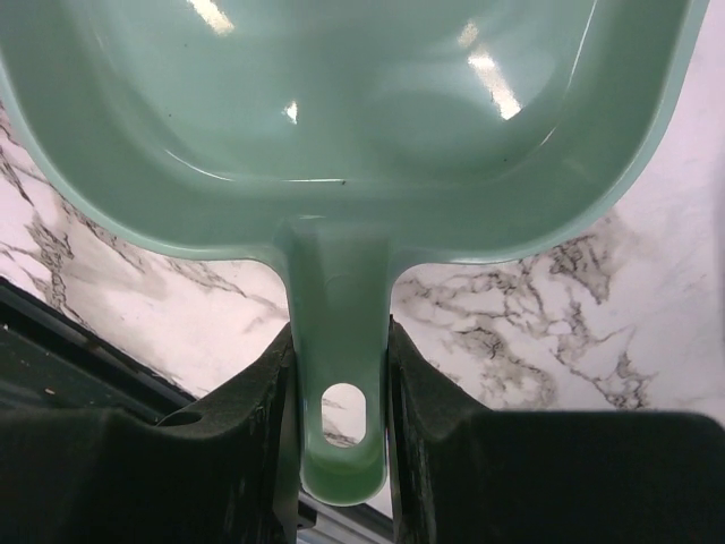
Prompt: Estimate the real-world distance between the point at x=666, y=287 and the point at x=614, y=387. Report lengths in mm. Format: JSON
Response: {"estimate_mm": 72}

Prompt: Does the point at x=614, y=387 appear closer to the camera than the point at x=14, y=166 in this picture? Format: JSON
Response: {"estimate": false}

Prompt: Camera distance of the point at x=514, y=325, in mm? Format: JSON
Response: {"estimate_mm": 193}

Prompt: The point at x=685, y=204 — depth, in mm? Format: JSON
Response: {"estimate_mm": 148}

